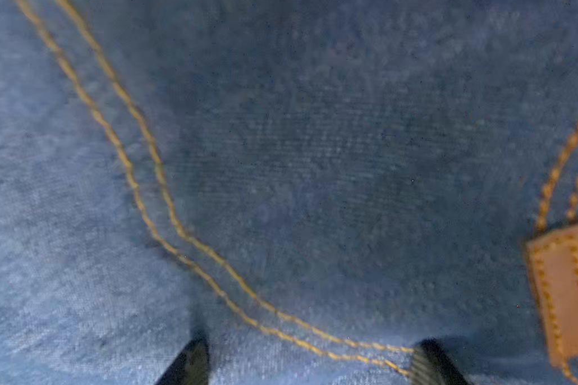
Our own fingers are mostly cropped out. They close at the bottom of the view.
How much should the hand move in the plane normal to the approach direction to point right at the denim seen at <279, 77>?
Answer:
Left by 0.4 centimeters and up by 6.9 centimeters
